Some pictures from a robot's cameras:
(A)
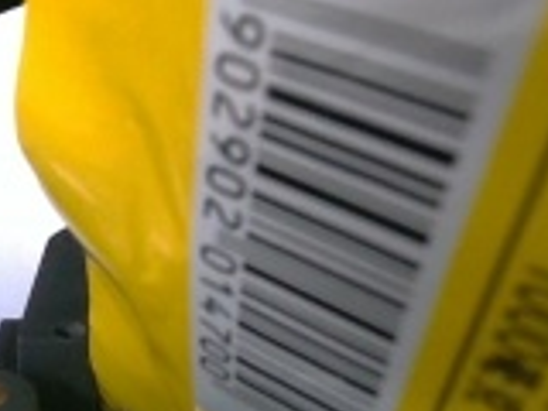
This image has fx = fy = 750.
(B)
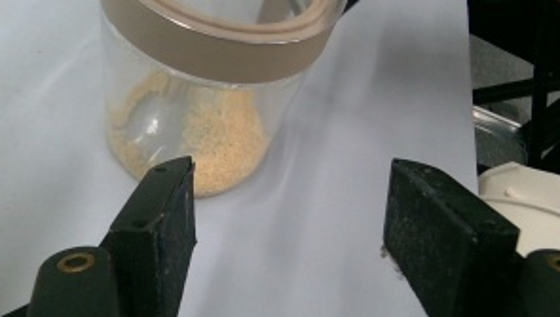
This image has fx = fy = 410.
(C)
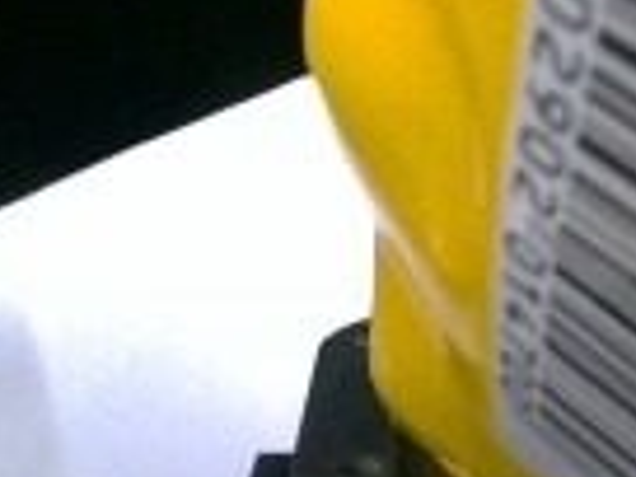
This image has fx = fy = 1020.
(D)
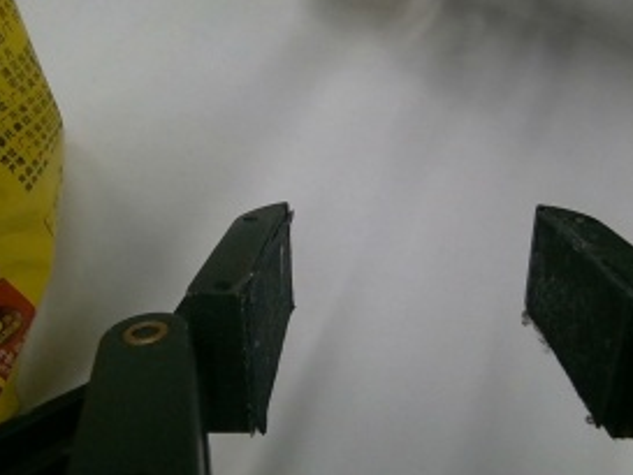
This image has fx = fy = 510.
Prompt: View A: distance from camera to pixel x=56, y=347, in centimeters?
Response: 8.6 cm

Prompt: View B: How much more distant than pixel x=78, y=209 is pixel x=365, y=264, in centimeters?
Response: 3.2 cm

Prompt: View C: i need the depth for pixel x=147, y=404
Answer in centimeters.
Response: 30.3 cm

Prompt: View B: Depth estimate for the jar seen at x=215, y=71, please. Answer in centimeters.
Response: 13.4 cm

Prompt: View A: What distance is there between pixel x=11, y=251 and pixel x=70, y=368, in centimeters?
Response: 19.5 cm

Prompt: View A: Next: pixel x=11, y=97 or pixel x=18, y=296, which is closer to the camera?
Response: pixel x=18, y=296

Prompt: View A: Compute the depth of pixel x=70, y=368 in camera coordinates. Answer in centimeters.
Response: 8.4 cm

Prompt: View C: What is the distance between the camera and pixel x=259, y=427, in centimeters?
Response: 28.3 cm

